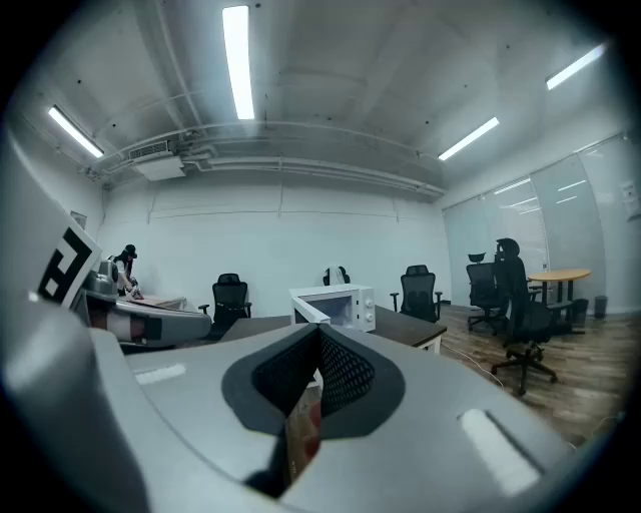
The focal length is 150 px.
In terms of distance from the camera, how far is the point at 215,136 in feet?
5.833

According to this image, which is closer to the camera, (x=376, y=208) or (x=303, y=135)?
(x=303, y=135)

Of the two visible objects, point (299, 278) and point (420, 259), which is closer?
point (299, 278)

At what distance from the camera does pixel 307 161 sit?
2.121 m

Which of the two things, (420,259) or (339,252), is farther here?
(420,259)

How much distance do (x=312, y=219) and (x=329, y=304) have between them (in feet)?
6.443

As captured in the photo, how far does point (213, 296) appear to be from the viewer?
1.909m

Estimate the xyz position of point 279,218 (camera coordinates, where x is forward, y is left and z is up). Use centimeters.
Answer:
(252.1, 69.9, 58.2)

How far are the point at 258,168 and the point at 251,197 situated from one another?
537 mm

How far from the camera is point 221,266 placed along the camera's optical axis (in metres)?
2.189

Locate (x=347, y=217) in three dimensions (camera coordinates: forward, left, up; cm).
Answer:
(281.1, -49.7, 66.2)

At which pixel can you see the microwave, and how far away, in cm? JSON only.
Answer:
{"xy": [341, 305], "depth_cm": 91.3}

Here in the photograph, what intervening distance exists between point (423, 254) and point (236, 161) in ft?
13.268

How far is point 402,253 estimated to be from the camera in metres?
2.969

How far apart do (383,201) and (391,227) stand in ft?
1.973

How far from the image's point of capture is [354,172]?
244.2 cm

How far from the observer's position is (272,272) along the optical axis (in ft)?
7.799

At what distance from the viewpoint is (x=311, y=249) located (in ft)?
8.435
